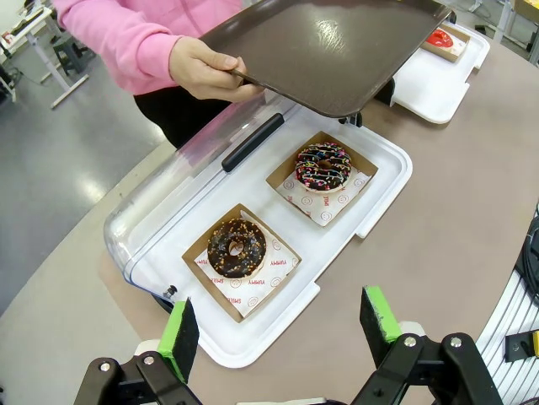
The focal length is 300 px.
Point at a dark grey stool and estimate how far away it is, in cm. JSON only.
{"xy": [73, 56], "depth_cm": 247.2}
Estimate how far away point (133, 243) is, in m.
0.502
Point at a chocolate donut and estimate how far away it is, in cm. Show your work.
Location: (238, 232)
Edges: (236, 218), (236, 278)
Apparent size = 278 - 218 = 60 px
True size ≈ 9.3 cm
Distance = focal length * true size / apparent size = 300 * 9.3 / 60 = 46.5 cm
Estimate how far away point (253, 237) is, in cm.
45.7
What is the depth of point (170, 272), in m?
0.472
